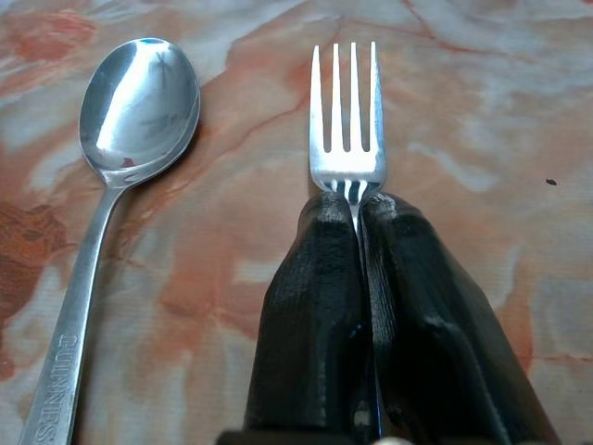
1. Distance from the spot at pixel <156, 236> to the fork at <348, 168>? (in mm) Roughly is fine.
68 mm
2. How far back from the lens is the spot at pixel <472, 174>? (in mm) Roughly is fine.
124 mm
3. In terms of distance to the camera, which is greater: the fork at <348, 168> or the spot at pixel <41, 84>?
The spot at pixel <41, 84>
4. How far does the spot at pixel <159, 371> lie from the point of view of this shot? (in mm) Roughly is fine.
91 mm
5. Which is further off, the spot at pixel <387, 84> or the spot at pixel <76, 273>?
The spot at pixel <387, 84>
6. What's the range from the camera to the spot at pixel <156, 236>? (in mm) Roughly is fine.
113 mm
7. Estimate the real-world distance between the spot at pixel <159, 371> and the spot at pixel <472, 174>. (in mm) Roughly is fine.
109 mm
